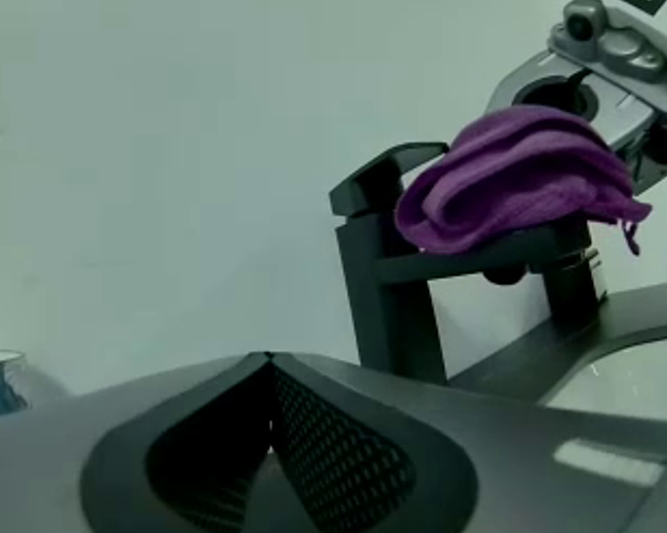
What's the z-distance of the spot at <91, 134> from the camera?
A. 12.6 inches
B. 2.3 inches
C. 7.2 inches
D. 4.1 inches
C. 7.2 inches
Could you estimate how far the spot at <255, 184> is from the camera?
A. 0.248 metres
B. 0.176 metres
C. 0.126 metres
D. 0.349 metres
A. 0.248 metres
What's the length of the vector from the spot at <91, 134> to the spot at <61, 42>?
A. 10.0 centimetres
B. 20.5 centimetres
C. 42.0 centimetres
A. 10.0 centimetres
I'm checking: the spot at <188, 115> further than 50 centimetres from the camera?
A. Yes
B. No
B. No
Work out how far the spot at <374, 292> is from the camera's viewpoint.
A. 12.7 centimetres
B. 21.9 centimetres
B. 21.9 centimetres
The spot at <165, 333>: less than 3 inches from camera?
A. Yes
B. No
B. No
